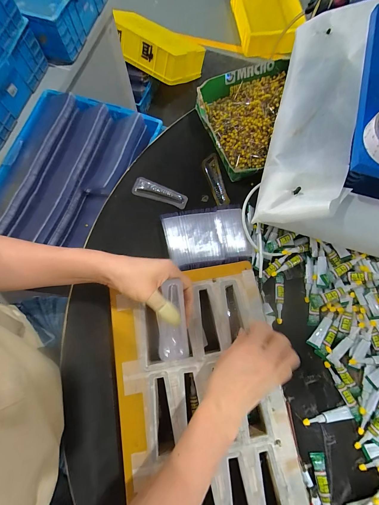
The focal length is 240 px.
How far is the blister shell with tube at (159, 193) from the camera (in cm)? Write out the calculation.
Opposite edges: (133, 184), (187, 202)
Real span ≈ 10.5 cm
Span in the image = √((187 − 133)² + (202 − 184)²) = 57 px
Distance = focal length × real span ÷ span in the image = 240 × 10.5 ÷ 57 = 44.2 cm
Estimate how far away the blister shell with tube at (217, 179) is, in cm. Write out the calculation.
Opposite edges: (207, 156), (222, 206)
Real span ≈ 9.7 cm
Span in the image = √((222 − 207)² + (206 − 156)²) = 52 px
Distance = focal length × real span ÷ span in the image = 240 × 9.7 ÷ 52 = 44.8 cm
